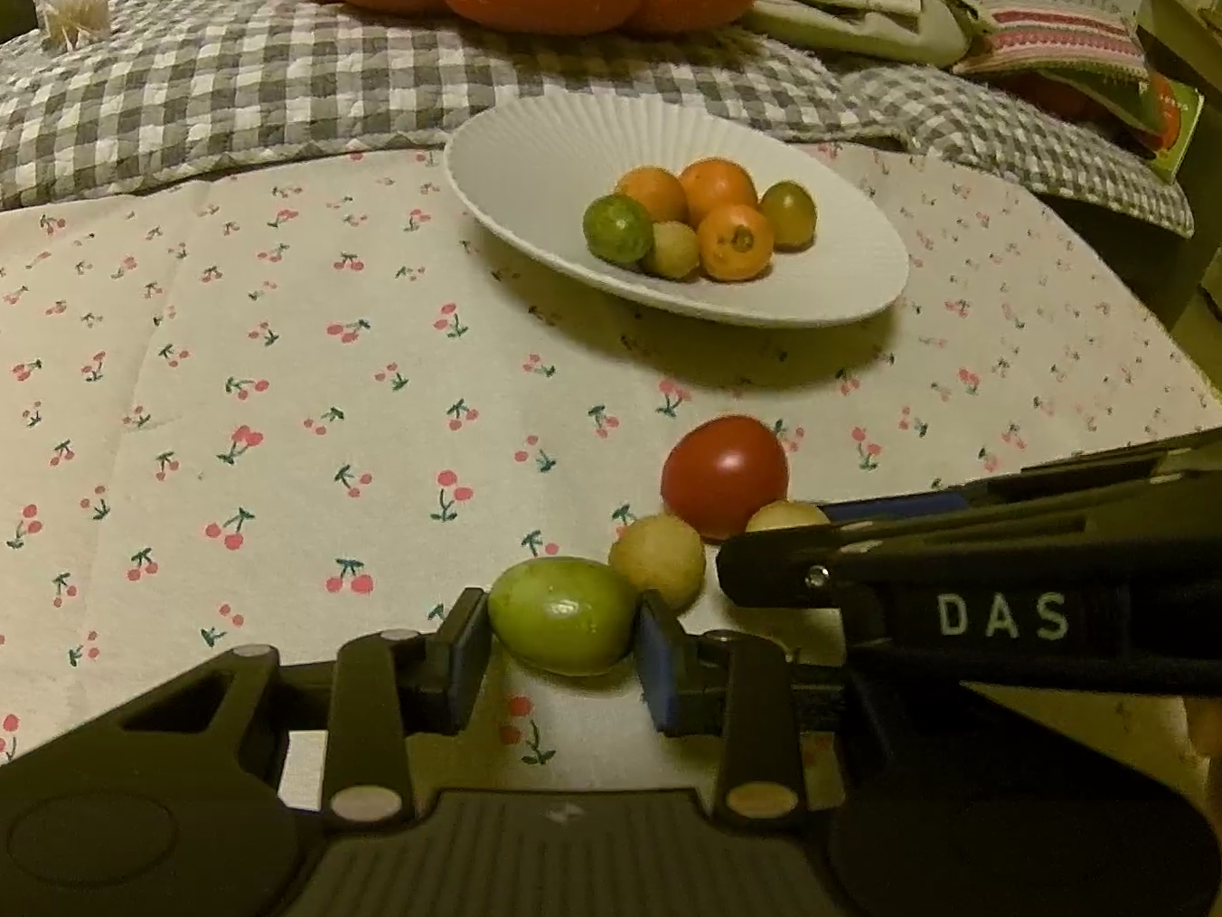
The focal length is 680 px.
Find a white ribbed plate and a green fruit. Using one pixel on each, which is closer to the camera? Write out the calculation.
White ribbed plate: pixel (529, 163), depth ≈ 30.4 cm
Green fruit: pixel (559, 612), depth ≈ 13.9 cm
Compare the depths: 13.9 < 30.4
Closer to the camera: green fruit
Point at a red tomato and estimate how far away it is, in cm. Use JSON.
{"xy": [725, 469], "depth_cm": 18.8}
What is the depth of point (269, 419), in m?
0.22
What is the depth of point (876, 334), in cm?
28.6
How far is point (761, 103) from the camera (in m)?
0.41
